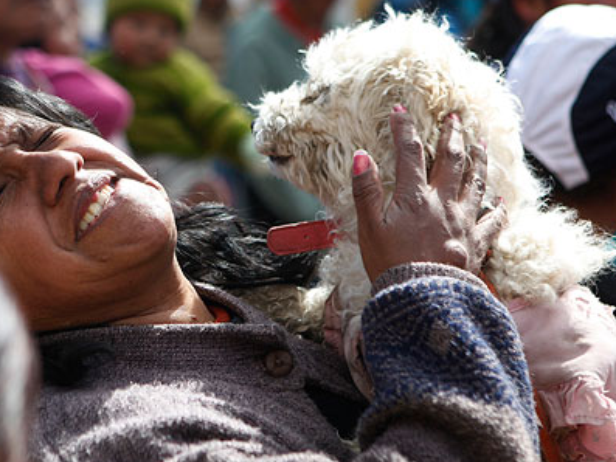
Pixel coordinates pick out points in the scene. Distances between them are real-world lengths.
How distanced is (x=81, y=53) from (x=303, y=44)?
200 centimetres

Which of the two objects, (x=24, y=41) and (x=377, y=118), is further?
(x=24, y=41)

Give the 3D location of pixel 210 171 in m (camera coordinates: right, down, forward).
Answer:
(-0.61, -0.37, 5.84)

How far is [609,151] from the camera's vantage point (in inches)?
92.2

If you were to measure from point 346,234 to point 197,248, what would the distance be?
0.49m

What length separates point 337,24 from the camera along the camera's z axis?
7038mm

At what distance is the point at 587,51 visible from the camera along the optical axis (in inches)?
89.1

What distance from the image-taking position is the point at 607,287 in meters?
2.20

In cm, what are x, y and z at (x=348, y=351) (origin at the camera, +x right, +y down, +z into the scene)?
(8, 25, 191)

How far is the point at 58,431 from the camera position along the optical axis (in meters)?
1.59

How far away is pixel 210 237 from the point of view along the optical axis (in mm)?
2357

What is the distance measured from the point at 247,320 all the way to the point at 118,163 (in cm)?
43

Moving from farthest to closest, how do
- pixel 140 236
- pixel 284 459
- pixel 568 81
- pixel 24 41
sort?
1. pixel 24 41
2. pixel 568 81
3. pixel 140 236
4. pixel 284 459

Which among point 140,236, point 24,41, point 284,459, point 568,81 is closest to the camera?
point 284,459

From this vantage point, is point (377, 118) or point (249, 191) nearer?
point (377, 118)

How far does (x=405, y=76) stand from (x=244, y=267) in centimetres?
67

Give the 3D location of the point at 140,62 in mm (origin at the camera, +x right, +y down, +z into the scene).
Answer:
(-1075, -1079, 6011)

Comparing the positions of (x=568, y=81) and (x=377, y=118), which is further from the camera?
(x=568, y=81)

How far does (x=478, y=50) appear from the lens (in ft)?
11.8

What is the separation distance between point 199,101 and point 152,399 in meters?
4.42

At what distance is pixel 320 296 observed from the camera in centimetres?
224

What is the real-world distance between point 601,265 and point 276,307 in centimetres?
74

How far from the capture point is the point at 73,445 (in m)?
1.55
